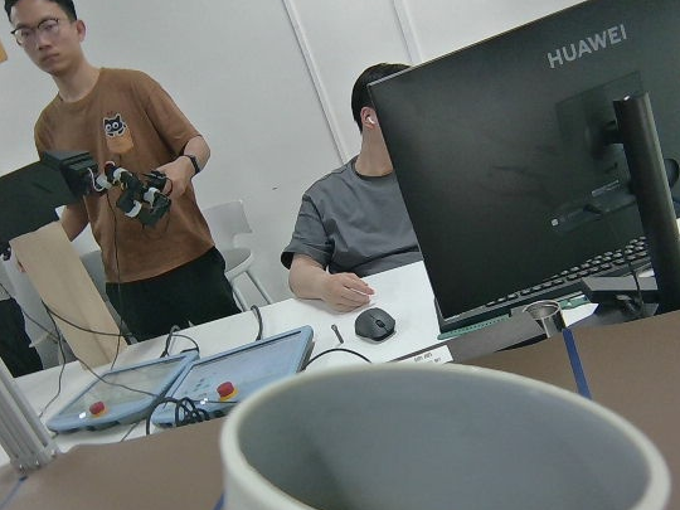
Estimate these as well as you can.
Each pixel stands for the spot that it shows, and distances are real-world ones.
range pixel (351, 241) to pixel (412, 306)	42.0 cm
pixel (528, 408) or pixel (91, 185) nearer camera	pixel (528, 408)
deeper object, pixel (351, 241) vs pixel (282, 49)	pixel (282, 49)
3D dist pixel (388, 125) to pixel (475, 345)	33.3 cm
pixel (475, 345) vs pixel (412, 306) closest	pixel (475, 345)
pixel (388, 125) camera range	67.6 cm
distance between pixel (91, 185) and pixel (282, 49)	128.8 cm
